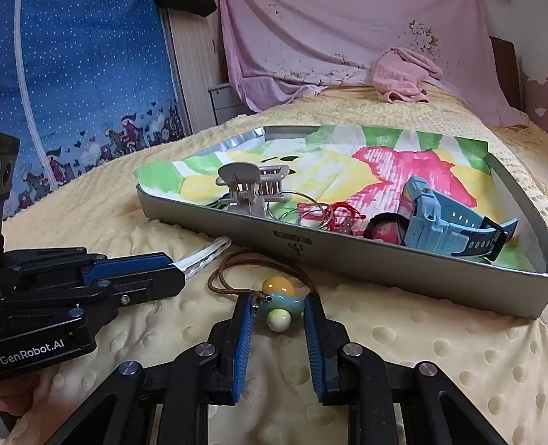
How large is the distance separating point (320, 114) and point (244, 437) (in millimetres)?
650

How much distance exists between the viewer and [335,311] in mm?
119

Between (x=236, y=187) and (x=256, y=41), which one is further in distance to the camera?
(x=256, y=41)

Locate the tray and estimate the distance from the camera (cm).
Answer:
(355, 250), 12.3 cm

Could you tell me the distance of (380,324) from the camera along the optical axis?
10.6cm

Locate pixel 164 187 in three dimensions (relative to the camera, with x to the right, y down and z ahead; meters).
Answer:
(-0.117, -0.038, 0.255)

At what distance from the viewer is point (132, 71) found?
2.759 ft

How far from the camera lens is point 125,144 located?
891 millimetres

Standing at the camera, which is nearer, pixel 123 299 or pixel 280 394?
pixel 280 394

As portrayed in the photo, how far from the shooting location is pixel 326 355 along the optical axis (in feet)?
0.245

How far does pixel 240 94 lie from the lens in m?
1.270

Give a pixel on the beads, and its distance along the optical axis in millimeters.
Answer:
[279, 313], 112 millimeters

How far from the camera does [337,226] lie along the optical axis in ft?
0.589

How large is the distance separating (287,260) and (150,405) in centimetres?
11.4

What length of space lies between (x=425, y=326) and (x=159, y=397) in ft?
0.380

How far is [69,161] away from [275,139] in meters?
0.800

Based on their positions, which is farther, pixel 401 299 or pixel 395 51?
pixel 395 51

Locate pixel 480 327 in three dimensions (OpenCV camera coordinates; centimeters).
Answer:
(10.5, 5.1, 8.9)

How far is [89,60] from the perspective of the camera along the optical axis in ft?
2.116
